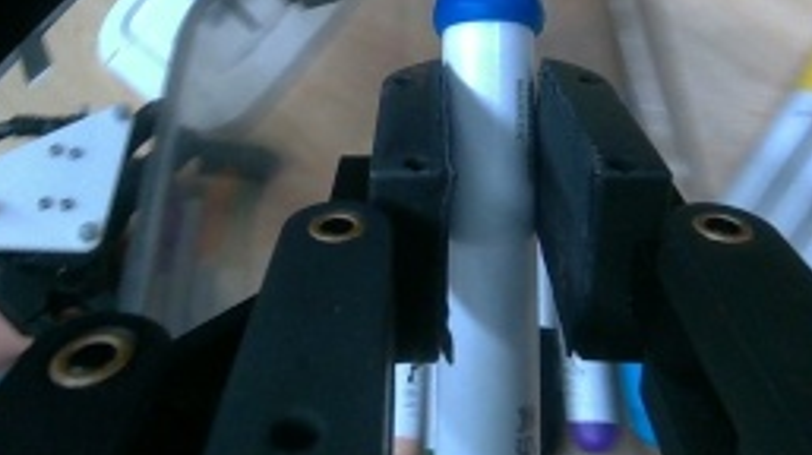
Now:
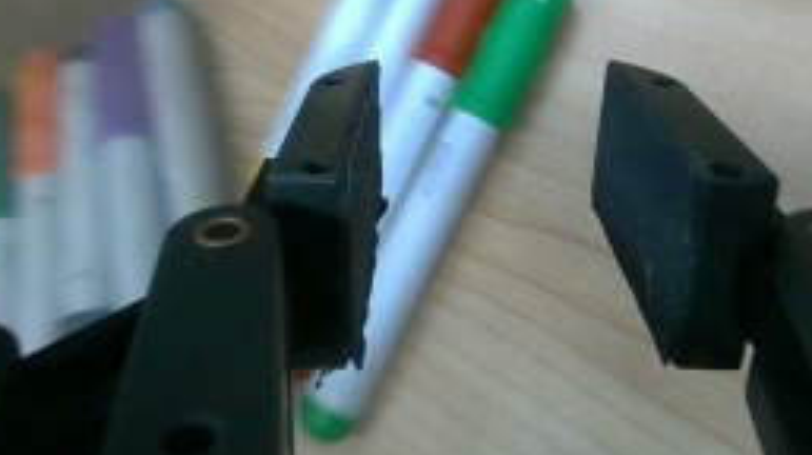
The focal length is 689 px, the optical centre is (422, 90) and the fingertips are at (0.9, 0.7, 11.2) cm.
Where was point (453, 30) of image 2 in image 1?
out of view
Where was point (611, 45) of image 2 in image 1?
out of view
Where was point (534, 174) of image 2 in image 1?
out of view
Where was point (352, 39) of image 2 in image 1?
[766, 181]
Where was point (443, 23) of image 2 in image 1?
out of view
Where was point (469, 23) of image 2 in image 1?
out of view
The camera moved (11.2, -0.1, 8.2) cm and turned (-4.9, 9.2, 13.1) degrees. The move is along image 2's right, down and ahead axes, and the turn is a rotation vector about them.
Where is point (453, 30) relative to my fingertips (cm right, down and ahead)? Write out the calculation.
Same point in image 1: out of view, so can't triangulate
Depth by eye ≈ 18.9 cm
Right of the camera = (x − centre x) × depth ÷ focal length = (453 − 422) × 18.9 ÷ 689 = 0.9 cm
Down from the camera = (y − centre y) × depth ÷ focal length = (30 − 90) × 18.9 ÷ 689 = -1.6 cm
Offset = (right, down, depth) − fingertips = (0.9, -1.6, 18.9) − (0.9, 0.7, 11.2) = (0.0, -2.3, 7.7) cm
If I closed now, would that point be between the fingertips? no
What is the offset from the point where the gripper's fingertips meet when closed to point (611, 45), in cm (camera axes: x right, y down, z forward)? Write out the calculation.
Same point in image 1: out of view, so can't triangulate
Depth by eye ≈ 18.9 cm
Right of the camera = (x − centre x) × depth ÷ focal length = (611 − 422) × 18.9 ÷ 689 = 5.2 cm
Down from the camera = (y − centre y) × depth ÷ focal length = (45 − 90) × 18.9 ÷ 689 = -1.2 cm
Offset = (right, down, depth) − fingertips = (5.2, -1.2, 18.9) − (0.9, 0.7, 11.2) = (4.3, -1.9, 7.7) cm
If I closed now, would that point be between the fingertips? no
